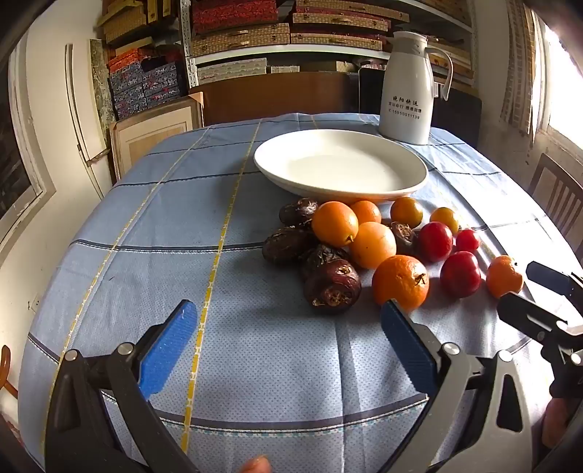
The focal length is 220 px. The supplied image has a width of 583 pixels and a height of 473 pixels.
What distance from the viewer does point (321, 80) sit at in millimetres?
1009

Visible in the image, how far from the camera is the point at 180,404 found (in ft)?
0.36

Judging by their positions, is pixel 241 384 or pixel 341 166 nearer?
pixel 241 384

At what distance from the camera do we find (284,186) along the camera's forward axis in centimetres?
24.8

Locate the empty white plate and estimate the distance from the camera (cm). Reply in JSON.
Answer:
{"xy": [340, 166], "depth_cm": 33.5}

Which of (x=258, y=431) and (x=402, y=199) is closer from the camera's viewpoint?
(x=258, y=431)

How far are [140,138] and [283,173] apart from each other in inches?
48.12

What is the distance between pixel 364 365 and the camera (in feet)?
0.42

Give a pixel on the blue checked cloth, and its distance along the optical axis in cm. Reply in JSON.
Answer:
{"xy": [233, 349], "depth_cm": 14.4}

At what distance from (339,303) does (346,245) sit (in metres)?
0.05

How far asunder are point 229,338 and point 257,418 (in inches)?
2.52

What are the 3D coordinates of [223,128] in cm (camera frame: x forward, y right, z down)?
(58.3, -19.3, -32.9)

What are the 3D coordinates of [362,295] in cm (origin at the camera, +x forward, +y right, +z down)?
(17.3, 6.0, 4.6)

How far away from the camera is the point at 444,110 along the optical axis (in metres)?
0.97

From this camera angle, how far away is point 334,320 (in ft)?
0.52

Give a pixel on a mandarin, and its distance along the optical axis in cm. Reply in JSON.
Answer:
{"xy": [399, 282], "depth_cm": 13.8}

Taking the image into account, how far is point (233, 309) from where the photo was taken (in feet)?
0.56

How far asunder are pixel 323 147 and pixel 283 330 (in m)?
0.34

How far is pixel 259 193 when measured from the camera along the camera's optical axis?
296 mm

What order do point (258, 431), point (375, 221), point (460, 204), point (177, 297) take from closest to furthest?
point (258, 431), point (177, 297), point (375, 221), point (460, 204)
